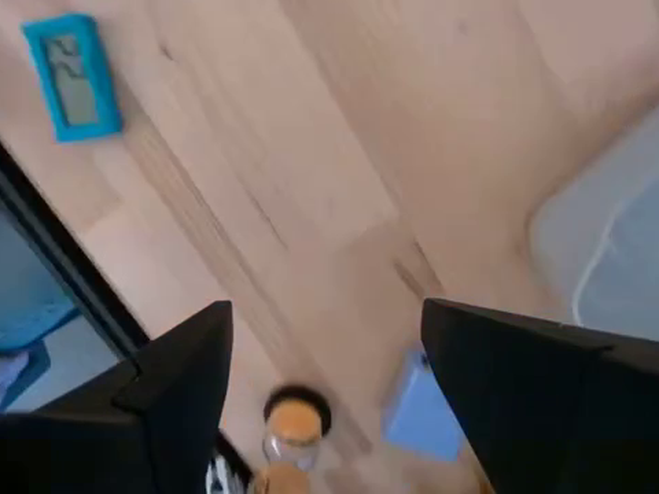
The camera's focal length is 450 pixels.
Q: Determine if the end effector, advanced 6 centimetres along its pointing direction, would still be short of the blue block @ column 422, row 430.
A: Yes
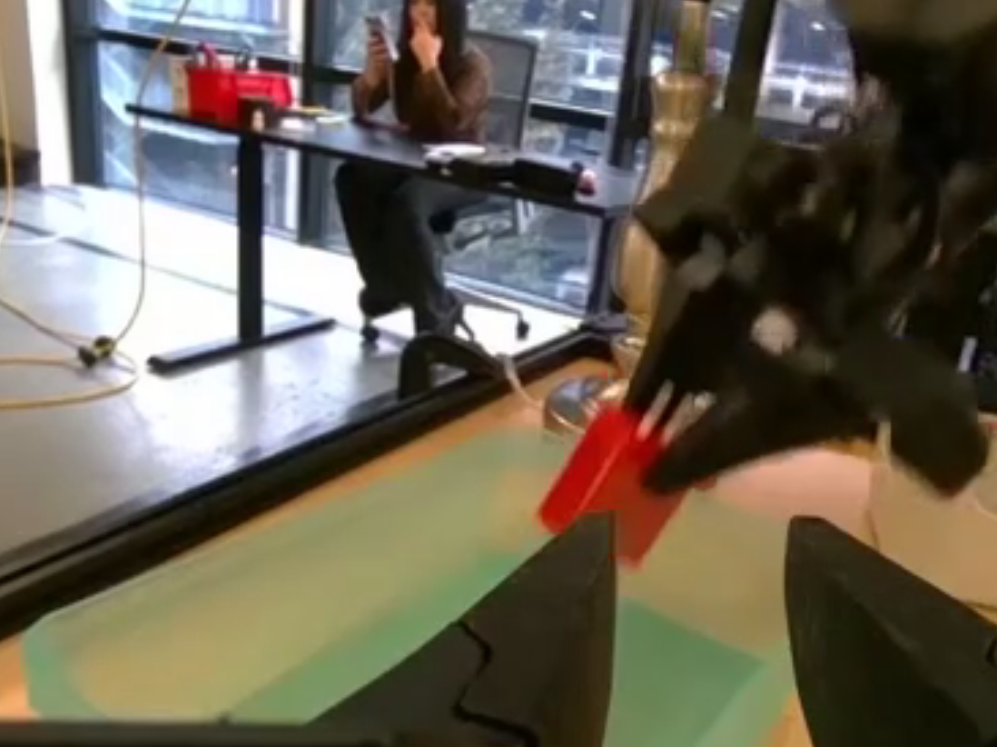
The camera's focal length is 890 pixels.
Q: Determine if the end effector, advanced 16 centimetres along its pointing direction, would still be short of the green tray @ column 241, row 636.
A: Yes
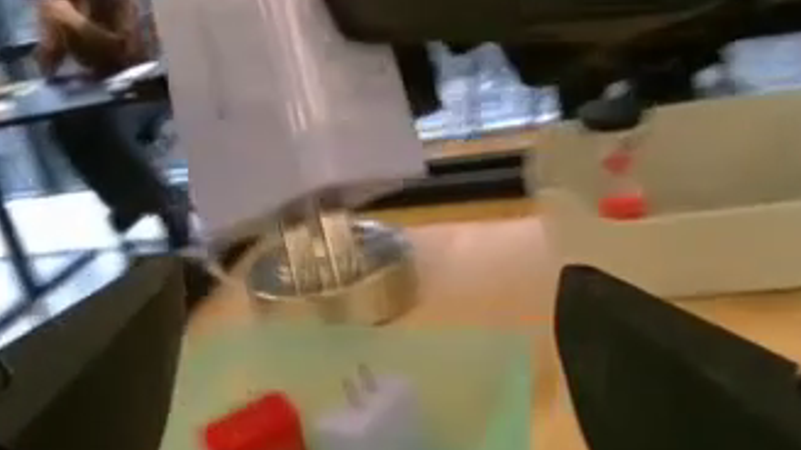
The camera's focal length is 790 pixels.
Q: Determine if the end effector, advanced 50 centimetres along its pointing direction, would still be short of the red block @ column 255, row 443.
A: No
